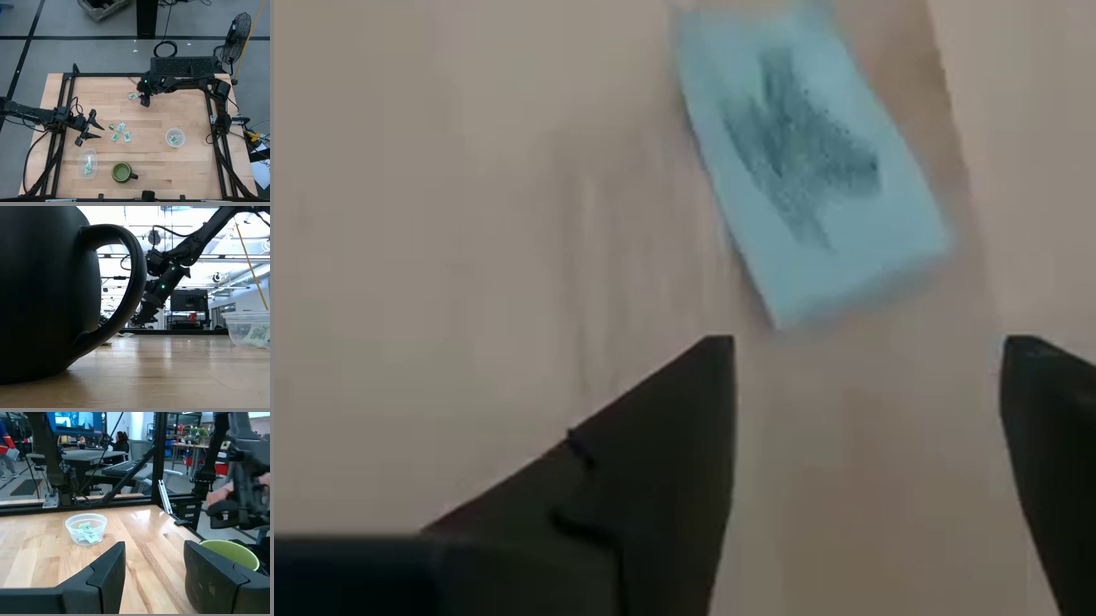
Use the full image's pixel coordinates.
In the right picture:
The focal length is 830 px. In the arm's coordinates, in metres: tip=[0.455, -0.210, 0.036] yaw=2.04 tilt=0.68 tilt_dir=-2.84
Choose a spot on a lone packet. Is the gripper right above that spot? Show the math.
Lone packet: pixel (809, 159)
Going straight down, the gripper lands at: (820, 393)
Error right in the image ~ -0.002 m
Error up in the image ~ 0.040 m
Image right, in the arm's axes = (cos(yaw), sin(yaw)) = (cos(2.04), sin(2.04)) = (-0.452, 0.892)
Image up, in the arm's axes = (-sin(yaw), cos(yaw)) = (-0.892, -0.452)
Move = error right * image right + error up * image up = -0.002 * (-0.452, 0.892) + 0.040 * (-0.892, -0.452) = (-0.035, -0.020) m
Target = tip + move = (0.455, -0.210) + (-0.035, -0.020) = (0.420, -0.230) m
Distance to move = sqrt((-0.035)**2 + (-0.020)**2) = 0.040 m
Lined up (within 0.02 m)? 0.040 >= 0.02, so no
